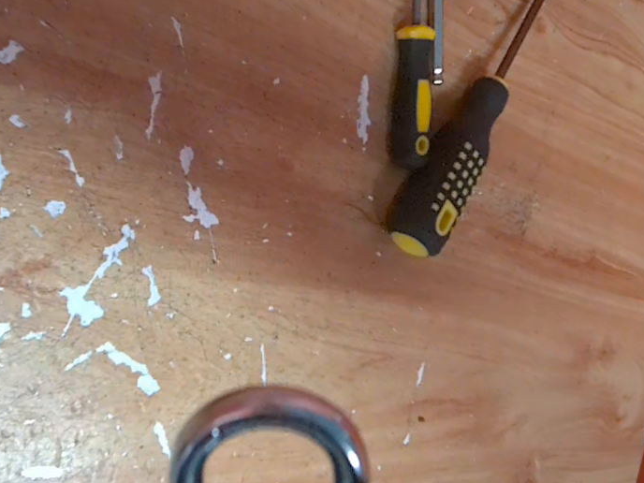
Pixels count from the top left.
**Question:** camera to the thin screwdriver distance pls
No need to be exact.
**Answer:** 0.29 metres

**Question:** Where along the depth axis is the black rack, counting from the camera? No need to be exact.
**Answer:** No black rack visible

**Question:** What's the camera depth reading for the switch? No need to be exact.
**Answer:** No switch in this image

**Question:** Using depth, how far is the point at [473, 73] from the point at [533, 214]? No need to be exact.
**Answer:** 0.10 metres

